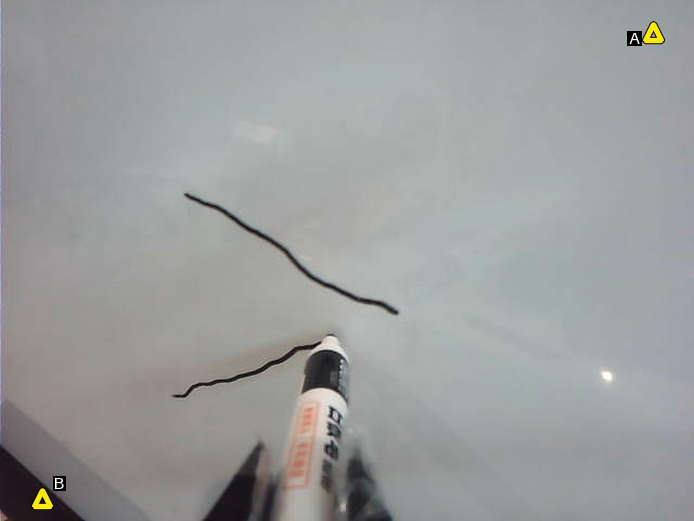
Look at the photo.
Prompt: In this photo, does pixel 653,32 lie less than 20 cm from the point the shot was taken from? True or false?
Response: True.

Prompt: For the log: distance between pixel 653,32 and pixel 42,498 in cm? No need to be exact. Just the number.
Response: 57

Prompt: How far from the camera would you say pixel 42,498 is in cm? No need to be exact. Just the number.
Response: 46

